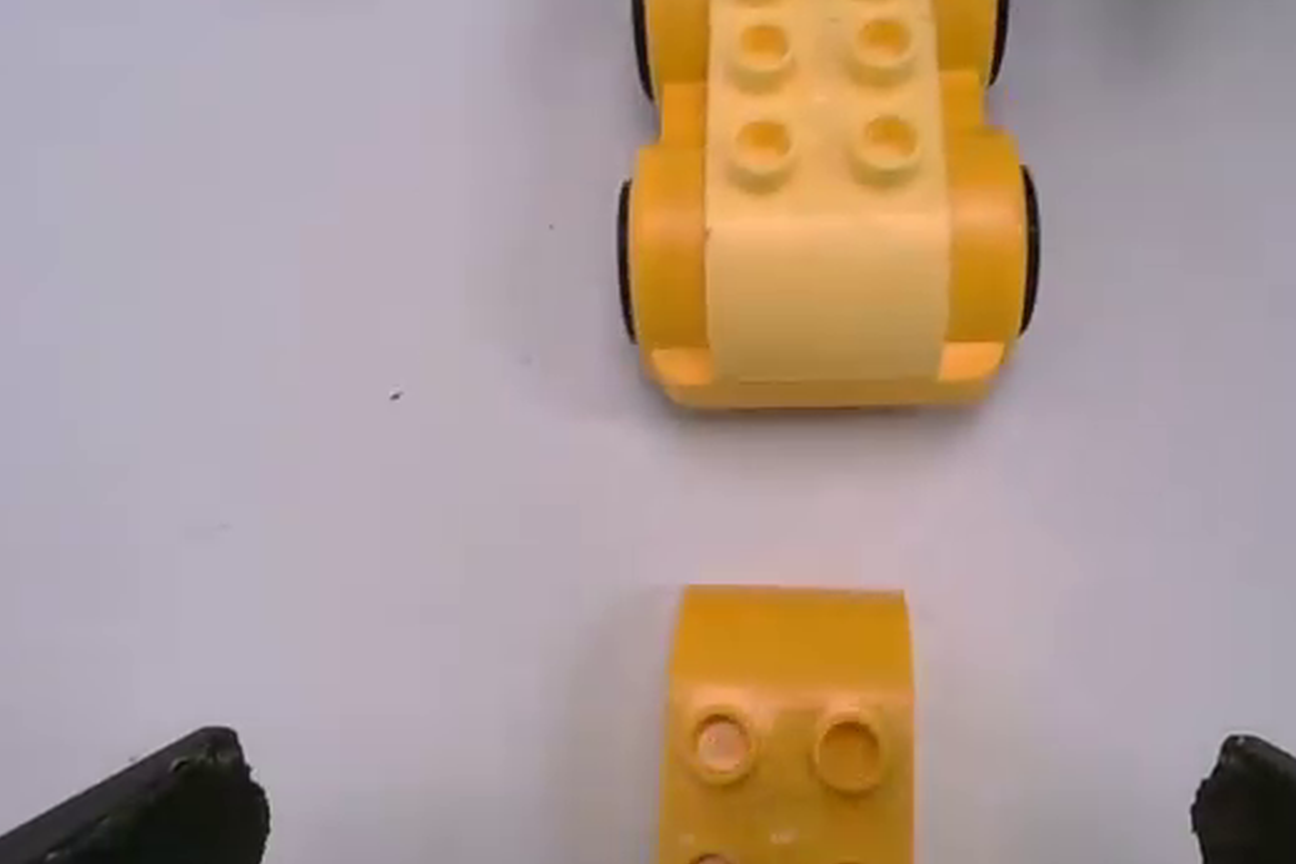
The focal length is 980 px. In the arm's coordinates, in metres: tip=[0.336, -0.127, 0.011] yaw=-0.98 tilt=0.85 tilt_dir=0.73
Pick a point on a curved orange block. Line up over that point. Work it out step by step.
Curved orange block: at (787, 802)
Spot straight below the gripper: (757, 795)
Gap right in the image ≈ 0.003 m
Gap up in the image ≈ -0.001 m
Image right, in the arm's axes = (cos(yaw), sin(yaw)) = (cos(-0.98), sin(-0.98)) = (0.557, -0.830)
Image up, in the arm's axes = (-sin(yaw), cos(yaw)) = (0.830, 0.557)
Move = gap right × image right + gap up × image up = 0.003 × (0.557, -0.830) + (-0.001) × (0.830, 0.557) = (0.001, -0.003) m
New position = tip + move = (0.336, -0.127) + (0.001, -0.003) = (0.337, -0.130) m
Distance to move = √(0.001² + (-0.003)²) = 0.003 m
Already lined up (within 0.02 m)? 0.003 < 0.02, so yes
